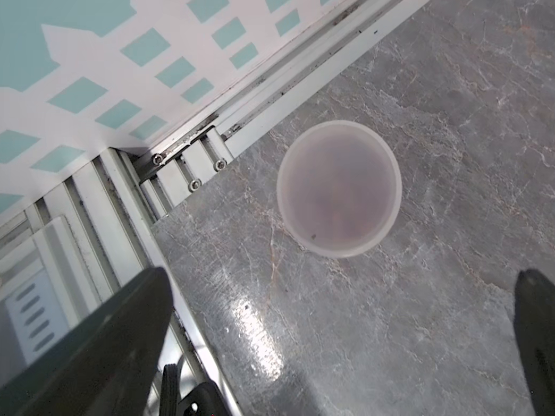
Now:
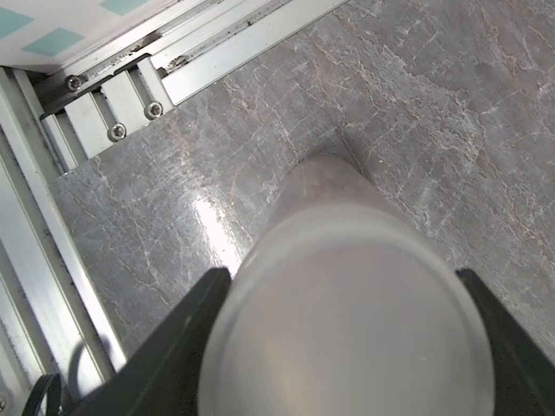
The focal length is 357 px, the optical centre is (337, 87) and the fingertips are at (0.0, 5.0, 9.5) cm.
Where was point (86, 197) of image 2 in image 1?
[178, 233]
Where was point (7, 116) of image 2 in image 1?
[121, 181]
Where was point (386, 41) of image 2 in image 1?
[381, 86]
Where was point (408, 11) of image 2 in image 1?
[393, 64]
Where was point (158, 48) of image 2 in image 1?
[219, 122]
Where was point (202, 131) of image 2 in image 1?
[258, 171]
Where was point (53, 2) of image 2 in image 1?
[155, 95]
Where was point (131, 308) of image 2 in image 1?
[215, 316]
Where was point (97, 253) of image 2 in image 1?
[187, 275]
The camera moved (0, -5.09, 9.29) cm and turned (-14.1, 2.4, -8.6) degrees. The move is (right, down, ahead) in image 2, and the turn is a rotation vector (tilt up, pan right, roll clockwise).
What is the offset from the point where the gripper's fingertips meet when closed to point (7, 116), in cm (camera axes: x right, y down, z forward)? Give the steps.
Same point in image 1: (121, 181)
Lens distortion: small
Without the rotation = (121, 181) rotated by (14.1, -2.4, 8.6) degrees = (100, 58)
Disparity in x = 100 − 7 = 93 px
Pixels from centre = 100 − 337 = -237 px
Depth = (focal length × move right − pixels from centre × move ahead) / disparity = (357 × 0 − (-237) × 9.29) / 93 = (0 − (-2201.73)) / 93 = 2201.73 / 93 = 23.7 cm
Right of the camera ≈ -22.0 cm
Down from the camera ≈ 1.8 cm
From the fingertips = (right, down, depth) − fingertips = (-22.0, 1.8, 23.7) − (0.0, 5.0, 9.5) = (-22.0, -3.2, 14.2) cm
Between the fingers? no
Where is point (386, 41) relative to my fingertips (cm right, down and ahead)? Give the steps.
Same point in image 1: (381, 86)
Lens distortion: small, but non-square pixels can throw off triangulation
Depth ≈ 25.3 cm
Right of the camera ≈ 3.5 cm
Down from the camera ≈ -3.1 cm
From the fingertips = (right, down, depth) − fingertips = (3.5, -3.1, 25.3) − (0.0, 5.0, 9.5) = (3.5, -8.1, 15.8) cm
Between the fingers? no
